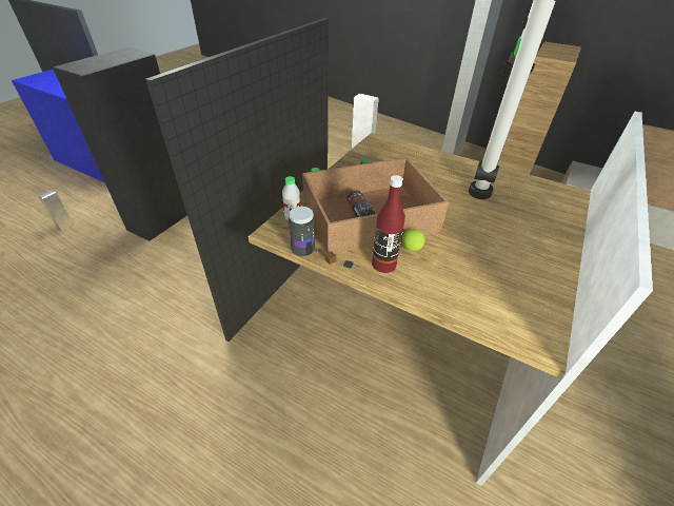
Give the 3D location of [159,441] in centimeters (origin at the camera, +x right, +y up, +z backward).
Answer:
(-70.5, -74.7, -150.1)

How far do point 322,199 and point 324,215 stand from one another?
27.8 cm

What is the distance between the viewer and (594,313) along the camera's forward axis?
0.86 metres

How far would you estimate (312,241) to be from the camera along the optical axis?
114.7 cm

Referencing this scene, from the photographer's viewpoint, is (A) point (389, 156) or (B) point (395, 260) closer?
(B) point (395, 260)

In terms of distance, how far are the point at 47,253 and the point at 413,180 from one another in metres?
2.23

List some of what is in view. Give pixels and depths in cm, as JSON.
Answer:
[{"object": "jar", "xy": [359, 203], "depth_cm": 128.0}, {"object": "bottle", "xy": [290, 196], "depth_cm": 123.0}]

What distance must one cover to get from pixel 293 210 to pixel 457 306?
1.766ft

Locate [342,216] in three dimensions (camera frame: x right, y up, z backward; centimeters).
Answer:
(2.0, 12.7, -132.2)

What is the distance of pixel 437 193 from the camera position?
1.23 metres

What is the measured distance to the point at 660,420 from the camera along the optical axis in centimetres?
160.7

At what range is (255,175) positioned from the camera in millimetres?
1563

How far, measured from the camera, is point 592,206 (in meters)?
1.34

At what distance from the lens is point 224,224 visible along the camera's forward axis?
4.929ft

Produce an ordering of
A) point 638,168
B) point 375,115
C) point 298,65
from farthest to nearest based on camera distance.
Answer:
point 375,115 → point 298,65 → point 638,168

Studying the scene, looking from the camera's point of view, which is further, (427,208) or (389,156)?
(389,156)

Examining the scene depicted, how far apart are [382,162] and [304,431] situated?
3.639 ft

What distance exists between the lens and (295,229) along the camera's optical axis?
1.10 metres
